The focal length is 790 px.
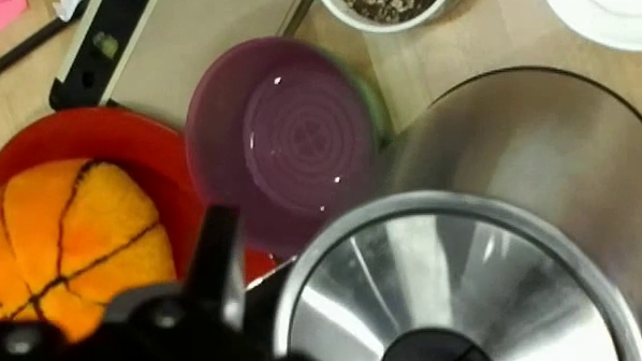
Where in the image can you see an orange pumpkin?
(59, 245)

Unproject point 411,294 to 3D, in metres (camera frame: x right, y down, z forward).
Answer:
(0.027, 0.034, 0.236)

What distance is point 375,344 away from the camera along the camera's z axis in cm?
24.3

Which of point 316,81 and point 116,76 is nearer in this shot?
point 316,81

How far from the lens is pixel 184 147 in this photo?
0.49 m

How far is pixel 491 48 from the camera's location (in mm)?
425

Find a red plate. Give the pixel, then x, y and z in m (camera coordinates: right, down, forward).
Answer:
(92, 139), at (-0.150, -0.027, 0.517)

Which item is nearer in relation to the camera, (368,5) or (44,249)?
(368,5)

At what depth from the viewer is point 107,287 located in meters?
0.46

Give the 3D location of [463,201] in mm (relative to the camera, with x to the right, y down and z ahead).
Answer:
(41, 6, 229)

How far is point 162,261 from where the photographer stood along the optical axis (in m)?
0.48

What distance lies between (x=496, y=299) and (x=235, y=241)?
110 millimetres

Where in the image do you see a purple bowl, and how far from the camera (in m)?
[279, 139], 0.471 m

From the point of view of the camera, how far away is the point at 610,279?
21.6 centimetres

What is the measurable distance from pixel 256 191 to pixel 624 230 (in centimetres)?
26.2

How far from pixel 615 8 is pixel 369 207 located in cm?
22.4

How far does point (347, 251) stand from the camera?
24.4 cm

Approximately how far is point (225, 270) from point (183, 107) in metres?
0.38

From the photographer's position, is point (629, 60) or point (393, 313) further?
point (629, 60)

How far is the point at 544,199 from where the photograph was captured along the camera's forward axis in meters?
0.23
